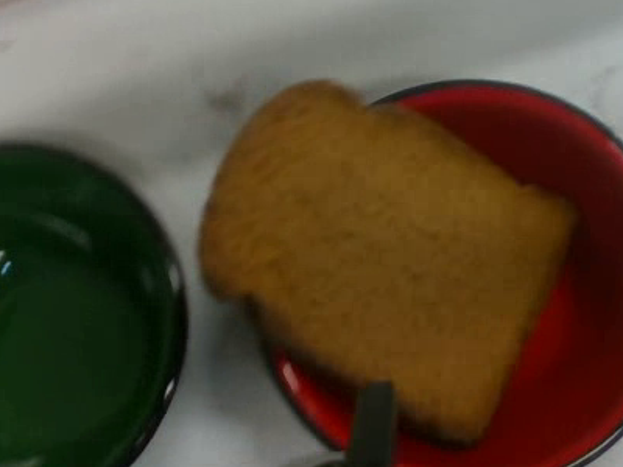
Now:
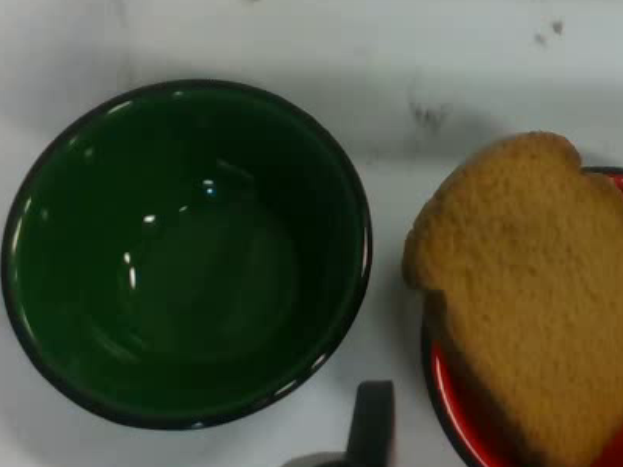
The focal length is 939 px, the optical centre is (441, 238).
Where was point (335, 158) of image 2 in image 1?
[109, 187]
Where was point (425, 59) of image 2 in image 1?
[204, 39]
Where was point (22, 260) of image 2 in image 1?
out of view
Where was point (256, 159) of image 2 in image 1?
[43, 215]
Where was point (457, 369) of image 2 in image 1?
[307, 368]
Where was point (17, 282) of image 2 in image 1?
out of view
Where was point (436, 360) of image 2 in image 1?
[280, 367]
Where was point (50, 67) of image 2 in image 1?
out of view
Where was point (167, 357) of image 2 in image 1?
[31, 453]
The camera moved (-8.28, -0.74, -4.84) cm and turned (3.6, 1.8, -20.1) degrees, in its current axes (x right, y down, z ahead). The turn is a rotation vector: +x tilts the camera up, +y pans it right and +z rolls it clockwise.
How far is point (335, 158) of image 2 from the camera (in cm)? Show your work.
Match in image 1: (109, 187)
Lens distortion: small
With the camera's turn undone = (109, 187) rotated by (-3.6, -1.8, 20.1) degrees = (106, 128)
Parallax in x = 106 - 335 = -229 px
Pixels from centre = 106 - 441 = -335 px
Depth = (focal length * move right - pixels from centre * move ahead) / parallax = (939 * (-8.28) - (-335) * (-4.84)) / (-229) = (-7774.92 - 1621.4) / (-229) = -9396.32 / (-229) = 41.0 cm
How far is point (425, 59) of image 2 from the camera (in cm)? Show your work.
Match in image 1: (204, 39)
Lens distortion: small
With the camera's turn undone = (204, 39) rotated by (-3.6, -1.8, 20.1) degrees = (249, 24)
Parallax in x = 249 - 425 = -176 px
Pixels from centre = 249 - 441 = -192 px
Depth = (focal length * move right - pixels from centre * move ahead) / parallax = (939 * (-8.28) - (-192) * (-4.84)) / (-176) = (-7774.92 - 929.28) / (-176) = -8704.2 / (-176) = 49.5 cm
